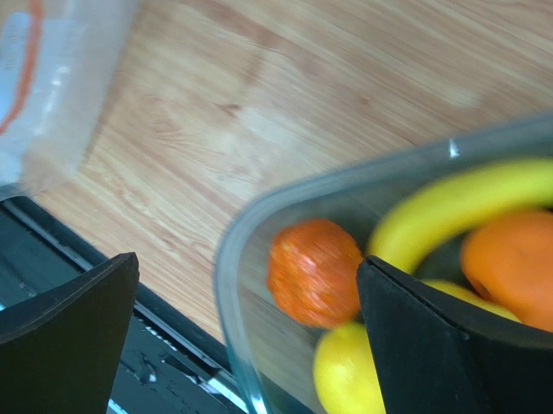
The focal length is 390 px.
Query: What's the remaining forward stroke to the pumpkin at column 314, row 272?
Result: 5.7 centimetres.
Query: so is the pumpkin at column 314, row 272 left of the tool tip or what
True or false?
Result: False.
